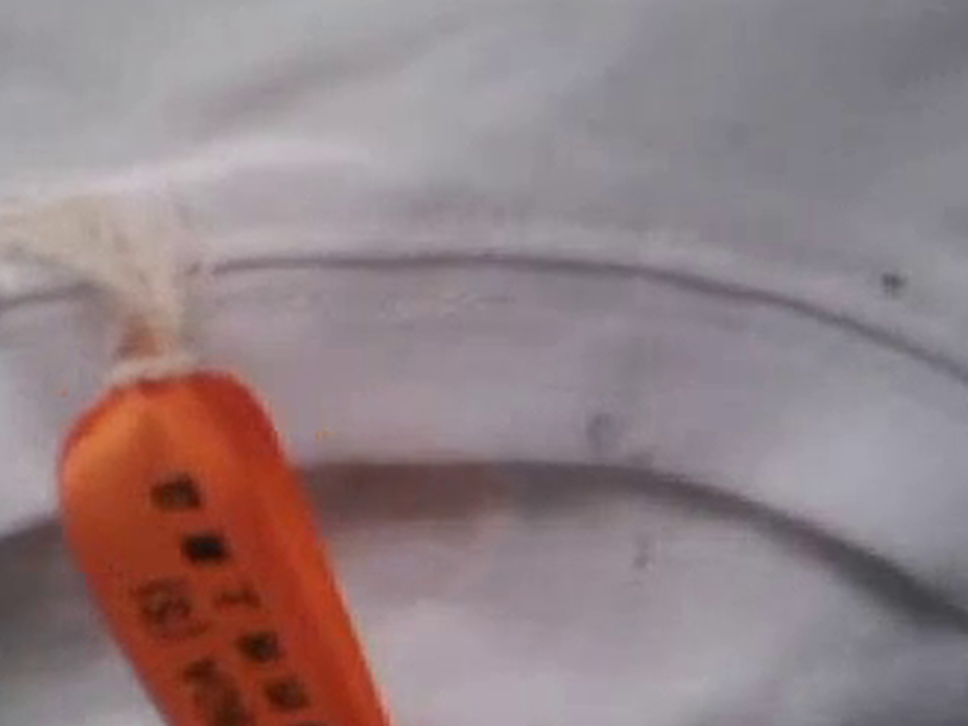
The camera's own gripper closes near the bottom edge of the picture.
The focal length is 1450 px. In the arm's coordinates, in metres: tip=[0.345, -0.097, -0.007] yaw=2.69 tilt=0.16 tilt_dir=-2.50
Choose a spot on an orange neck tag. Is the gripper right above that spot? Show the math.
Orange neck tag: pixel (190, 529)
Spot straight below the gripper: (474, 682)
Error right in the image: about -0.021 m
Error up in the image: about 0.022 m
Image right, in the arm's axes = (cos(yaw), sin(yaw)) = (cos(2.69), sin(2.69)) = (-0.900, 0.436)
Image up, in the arm's axes = (-sin(yaw), cos(yaw)) = (-0.436, -0.900)
Move = error right * image right + error up * image up = -0.021 * (-0.900, 0.436) + 0.022 * (-0.436, -0.900) = (0.009, -0.029) m
Target = tip + move = (0.345, -0.097) + (0.009, -0.029) = (0.354, -0.126) m
Distance to move = sqrt(0.009^2 + (-0.029)^2) = 0.030 m
Lined up (within 0.02 m)? 0.030 >= 0.02, so no
